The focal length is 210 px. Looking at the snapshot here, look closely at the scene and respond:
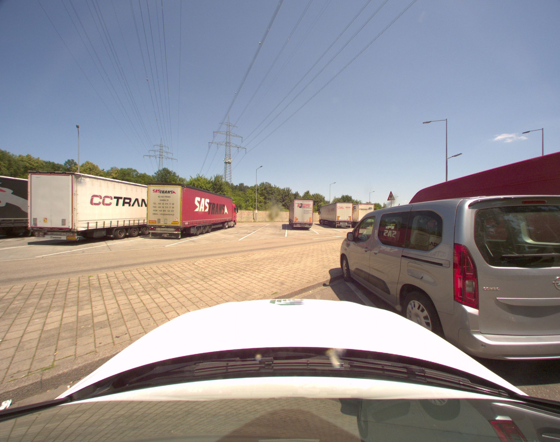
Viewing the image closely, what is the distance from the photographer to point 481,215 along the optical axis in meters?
2.13

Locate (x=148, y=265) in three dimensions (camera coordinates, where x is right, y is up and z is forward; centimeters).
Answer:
(-443, -147, 685)

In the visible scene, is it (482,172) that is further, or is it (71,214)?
(71,214)

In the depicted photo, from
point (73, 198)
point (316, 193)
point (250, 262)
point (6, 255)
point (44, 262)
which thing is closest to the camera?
point (250, 262)

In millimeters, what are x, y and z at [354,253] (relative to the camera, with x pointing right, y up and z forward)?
(1514, -717, 4474)

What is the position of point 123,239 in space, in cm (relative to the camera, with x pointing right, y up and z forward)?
(-1126, -139, 1470)

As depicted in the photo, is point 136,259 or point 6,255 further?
point 6,255

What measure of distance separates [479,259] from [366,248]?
6.08ft

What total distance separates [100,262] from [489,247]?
10.4 metres

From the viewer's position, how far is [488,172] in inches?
168

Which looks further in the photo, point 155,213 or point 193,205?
point 193,205

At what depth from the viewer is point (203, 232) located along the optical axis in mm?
19100

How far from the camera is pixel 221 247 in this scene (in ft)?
38.1

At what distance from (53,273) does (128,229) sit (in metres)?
10.6

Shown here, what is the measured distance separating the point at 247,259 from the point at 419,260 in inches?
223

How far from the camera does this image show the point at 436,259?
2.23 meters

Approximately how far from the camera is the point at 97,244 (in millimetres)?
12547

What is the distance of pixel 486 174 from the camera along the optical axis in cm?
430

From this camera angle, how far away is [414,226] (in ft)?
9.01

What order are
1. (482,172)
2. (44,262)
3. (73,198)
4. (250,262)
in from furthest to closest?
(73,198) > (44,262) > (250,262) > (482,172)

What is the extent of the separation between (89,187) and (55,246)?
12.0 ft

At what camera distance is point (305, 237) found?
17420mm

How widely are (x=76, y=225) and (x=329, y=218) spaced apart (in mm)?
31545
